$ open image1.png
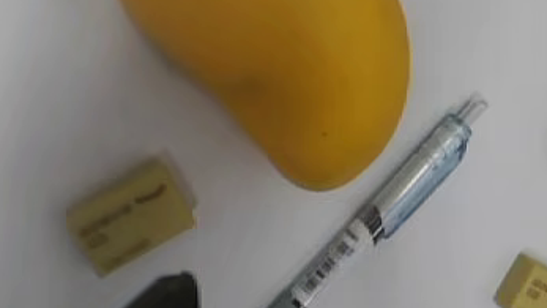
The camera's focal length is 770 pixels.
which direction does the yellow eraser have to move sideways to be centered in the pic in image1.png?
right
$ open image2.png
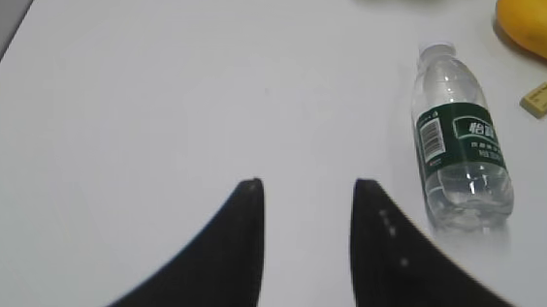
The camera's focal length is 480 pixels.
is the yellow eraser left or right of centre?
right
